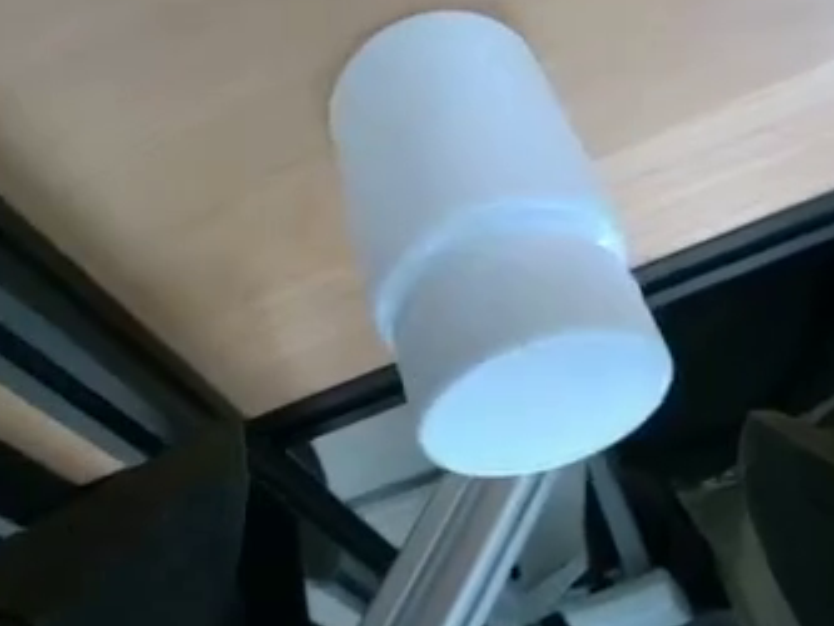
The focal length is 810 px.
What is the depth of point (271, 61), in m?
0.151
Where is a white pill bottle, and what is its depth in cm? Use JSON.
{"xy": [482, 216], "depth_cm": 11.9}
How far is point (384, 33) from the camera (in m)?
0.150
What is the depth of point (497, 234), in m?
0.119
